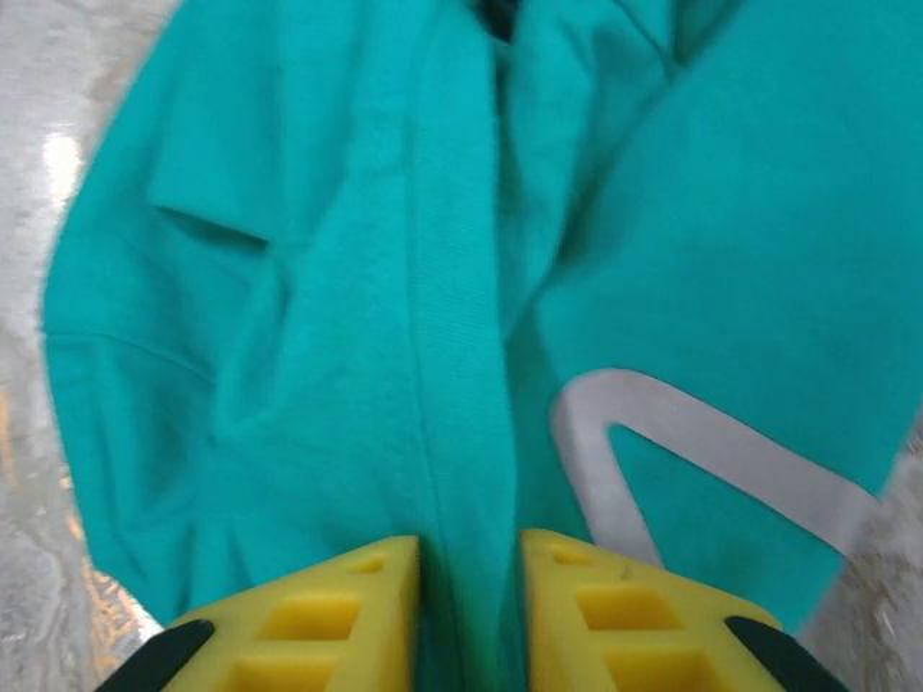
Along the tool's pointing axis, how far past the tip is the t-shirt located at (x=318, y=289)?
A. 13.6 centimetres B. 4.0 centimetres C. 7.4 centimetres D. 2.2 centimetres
D. 2.2 centimetres
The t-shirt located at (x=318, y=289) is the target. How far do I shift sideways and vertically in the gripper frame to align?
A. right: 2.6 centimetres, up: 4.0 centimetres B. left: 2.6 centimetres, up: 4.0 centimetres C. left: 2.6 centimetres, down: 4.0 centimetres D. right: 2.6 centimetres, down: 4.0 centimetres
B. left: 2.6 centimetres, up: 4.0 centimetres
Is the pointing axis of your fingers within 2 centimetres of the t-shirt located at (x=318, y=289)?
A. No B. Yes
A. No
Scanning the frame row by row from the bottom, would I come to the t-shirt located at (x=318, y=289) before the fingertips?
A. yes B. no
B. no
